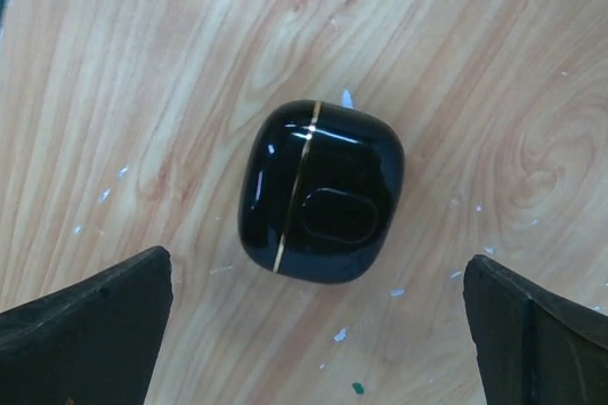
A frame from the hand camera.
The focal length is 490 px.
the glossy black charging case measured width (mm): 43
